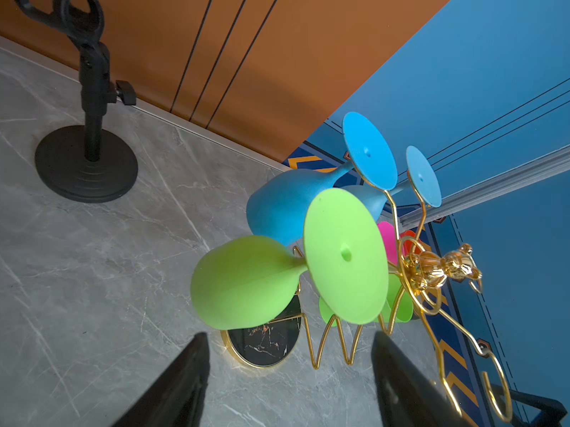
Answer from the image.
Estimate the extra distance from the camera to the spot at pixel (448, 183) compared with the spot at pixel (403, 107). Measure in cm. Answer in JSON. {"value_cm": 24.8}
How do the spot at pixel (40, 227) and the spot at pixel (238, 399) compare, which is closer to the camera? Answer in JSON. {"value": "spot at pixel (40, 227)"}
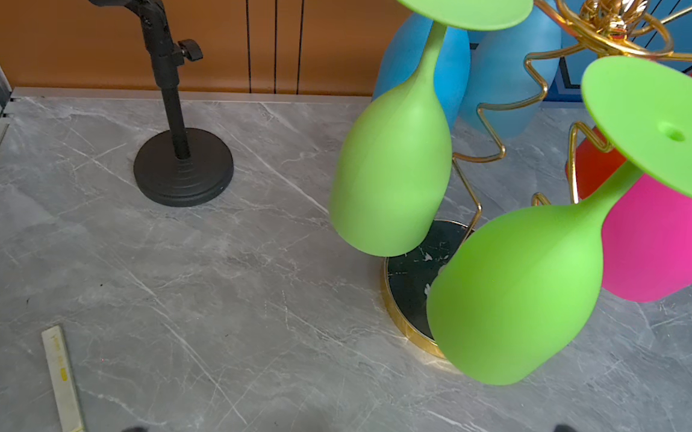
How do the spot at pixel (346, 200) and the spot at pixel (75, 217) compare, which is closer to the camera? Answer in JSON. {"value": "spot at pixel (346, 200)"}
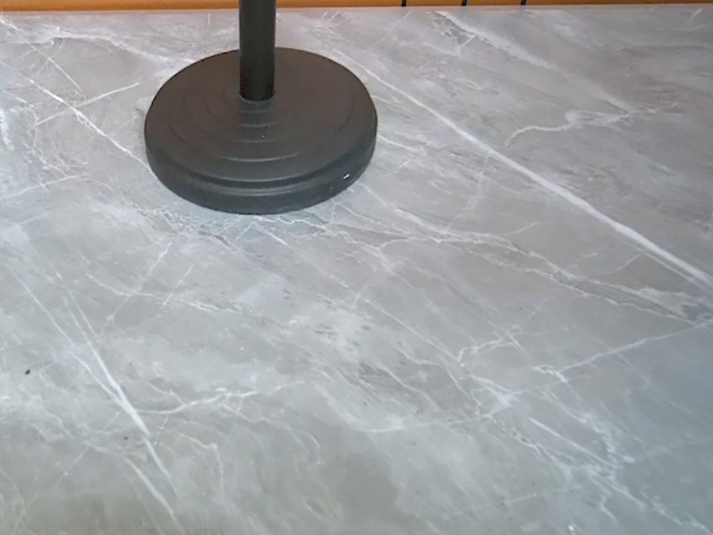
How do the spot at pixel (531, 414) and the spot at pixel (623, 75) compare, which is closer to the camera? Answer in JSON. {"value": "spot at pixel (531, 414)"}
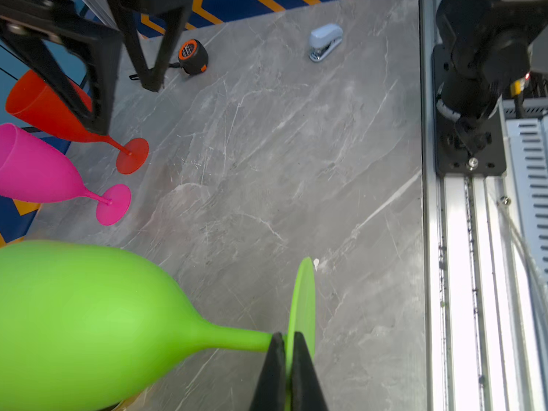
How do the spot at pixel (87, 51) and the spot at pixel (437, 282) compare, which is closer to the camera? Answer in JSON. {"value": "spot at pixel (87, 51)"}
